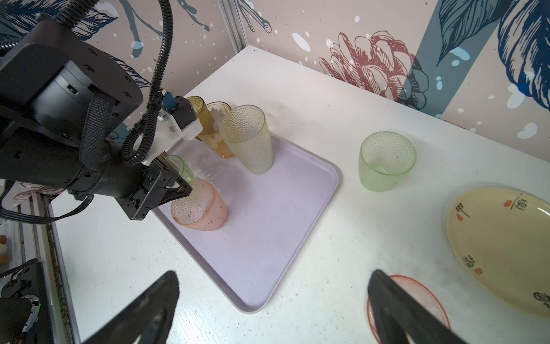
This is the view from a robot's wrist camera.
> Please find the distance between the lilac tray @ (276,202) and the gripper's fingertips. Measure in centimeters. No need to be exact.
27
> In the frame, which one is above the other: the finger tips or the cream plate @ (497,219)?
the cream plate @ (497,219)
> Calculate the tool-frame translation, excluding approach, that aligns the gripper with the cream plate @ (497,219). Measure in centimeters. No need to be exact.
right 33, down 10
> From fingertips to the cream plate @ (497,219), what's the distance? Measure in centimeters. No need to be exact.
37
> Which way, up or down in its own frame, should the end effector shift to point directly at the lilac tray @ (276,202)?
down
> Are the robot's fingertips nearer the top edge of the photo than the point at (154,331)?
yes
